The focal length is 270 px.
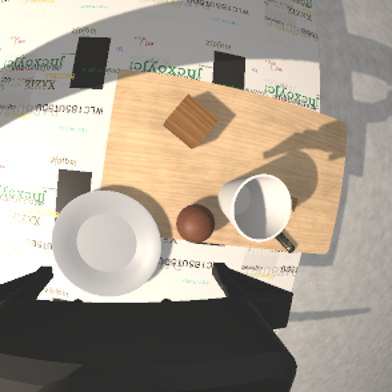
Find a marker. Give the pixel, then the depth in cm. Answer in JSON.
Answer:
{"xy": [284, 243], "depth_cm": 43.6}

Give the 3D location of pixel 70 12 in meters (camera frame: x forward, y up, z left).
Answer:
(0.341, 0.316, 0.197)

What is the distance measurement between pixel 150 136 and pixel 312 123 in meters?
0.288

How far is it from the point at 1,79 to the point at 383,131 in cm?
165.5

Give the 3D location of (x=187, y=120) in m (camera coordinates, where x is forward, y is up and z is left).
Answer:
(0.358, 0.103, 0.010)

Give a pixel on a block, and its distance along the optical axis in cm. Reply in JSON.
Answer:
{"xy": [191, 121], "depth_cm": 36.0}

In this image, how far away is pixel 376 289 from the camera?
1342 millimetres

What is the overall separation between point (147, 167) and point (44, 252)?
0.220 meters

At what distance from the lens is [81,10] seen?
1.131ft

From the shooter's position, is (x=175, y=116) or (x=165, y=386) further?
(x=175, y=116)

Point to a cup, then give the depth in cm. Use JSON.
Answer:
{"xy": [256, 206], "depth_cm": 40.7}

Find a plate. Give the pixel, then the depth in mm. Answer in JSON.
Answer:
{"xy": [105, 243], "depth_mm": 390}

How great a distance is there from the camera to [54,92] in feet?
1.160

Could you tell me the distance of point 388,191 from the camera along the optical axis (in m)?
1.272

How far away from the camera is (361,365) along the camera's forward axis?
1.440m

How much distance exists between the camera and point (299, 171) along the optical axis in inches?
17.45

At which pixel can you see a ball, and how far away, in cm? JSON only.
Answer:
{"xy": [195, 223], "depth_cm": 36.0}

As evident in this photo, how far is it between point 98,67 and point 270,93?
284 mm

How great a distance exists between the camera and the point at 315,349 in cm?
129.9

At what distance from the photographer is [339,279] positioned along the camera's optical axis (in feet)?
4.127
